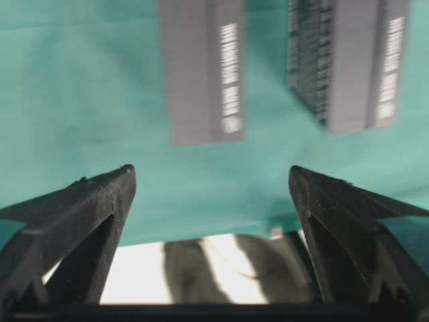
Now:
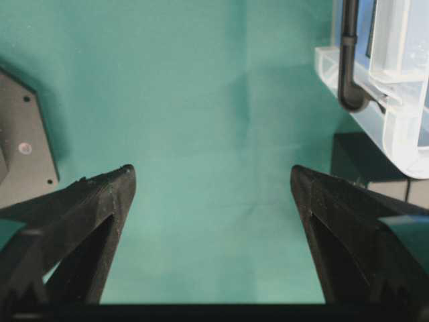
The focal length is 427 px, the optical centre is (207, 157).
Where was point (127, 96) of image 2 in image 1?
out of view
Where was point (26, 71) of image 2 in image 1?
out of view
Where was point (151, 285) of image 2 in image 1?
out of view
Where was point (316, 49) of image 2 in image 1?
out of view
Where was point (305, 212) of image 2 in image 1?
on the gripper
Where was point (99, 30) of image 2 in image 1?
out of view
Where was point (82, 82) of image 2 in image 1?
out of view
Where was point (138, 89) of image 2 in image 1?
out of view
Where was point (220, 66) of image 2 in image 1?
out of view
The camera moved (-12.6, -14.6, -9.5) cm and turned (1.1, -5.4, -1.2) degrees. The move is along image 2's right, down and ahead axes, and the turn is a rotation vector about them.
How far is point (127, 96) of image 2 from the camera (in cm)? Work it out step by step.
In image 1: out of view, so can't triangulate
Depth by eye: about 37.0 cm
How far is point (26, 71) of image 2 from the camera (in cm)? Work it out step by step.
In image 1: out of view, so can't triangulate
Depth by eye: about 35.4 cm
